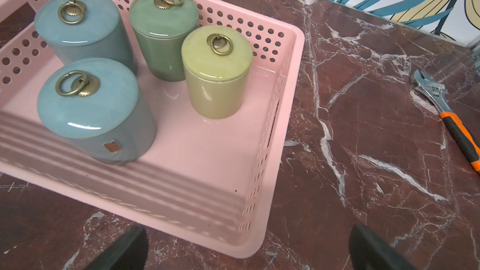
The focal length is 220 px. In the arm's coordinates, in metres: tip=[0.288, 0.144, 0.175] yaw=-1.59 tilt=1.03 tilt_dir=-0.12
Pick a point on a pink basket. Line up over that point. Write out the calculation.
Pink basket: at (278, 124)
Spot straight below the gripper: (231, 245)
Offset right in the image ≈ 0.042 m
Offset up in the image ≈ 0.100 m
Image right, in the arm's axes = (cos(yaw), sin(yaw)) = (cos(-1.59), sin(-1.59)) = (-0.019, -1.000)
Image up, in the arm's axes = (-sin(yaw), cos(yaw)) = (1.000, -0.019)
Move = offset right · image right + offset up · image up = 0.042 · (-0.019, -1.000) + 0.100 · (1.000, -0.019) = (0.099, -0.044) m
Goal = tip + move = (0.288, 0.144) + (0.099, -0.044) = (0.387, 0.100) m
Length of the move = √(0.099² + (-0.044)²) = 0.108 m
Already lined up (within 0.02 m)? 0.108 ≥ 0.02, so no
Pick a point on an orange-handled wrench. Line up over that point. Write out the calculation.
Orange-handled wrench: at (457, 124)
Spot straight below the gripper: (231, 245)
Offset right in the image ≈ 0.365 m
Offset up in the image ≈ 0.166 m
Image right, in the arm's axes = (cos(yaw), sin(yaw)) = (cos(-1.59), sin(-1.59)) = (-0.019, -1.000)
Image up, in the arm's axes = (-sin(yaw), cos(yaw)) = (1.000, -0.019)
Move = offset right · image right + offset up · image up = 0.365 · (-0.019, -1.000) + 0.166 · (1.000, -0.019) = (0.159, -0.368) m
Goal = tip + move = (0.288, 0.144) + (0.159, -0.368) = (0.447, -0.224) m
Length of the move = √(0.159² + (-0.368)²) = 0.401 m
Already lined up (within 0.02 m)? 0.401 ≥ 0.02, so no
